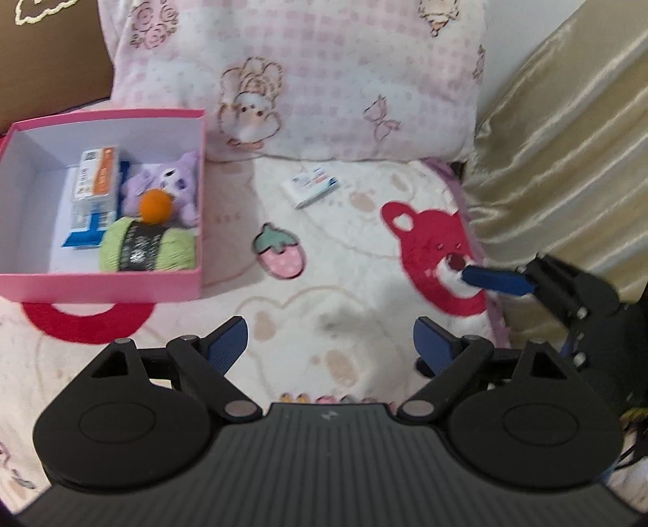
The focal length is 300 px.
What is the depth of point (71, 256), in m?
0.278
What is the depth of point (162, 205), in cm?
30.5
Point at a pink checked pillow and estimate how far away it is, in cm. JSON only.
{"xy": [324, 77], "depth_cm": 38.8}
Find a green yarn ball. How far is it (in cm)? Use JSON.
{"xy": [148, 245], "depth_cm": 26.5}
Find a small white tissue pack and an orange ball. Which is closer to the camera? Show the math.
Small white tissue pack: pixel (310, 187), depth ≈ 42.8 cm
Orange ball: pixel (156, 205), depth ≈ 30.1 cm
Depths: 30.1 < 42.8
Answer: orange ball
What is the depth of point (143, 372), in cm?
6.8
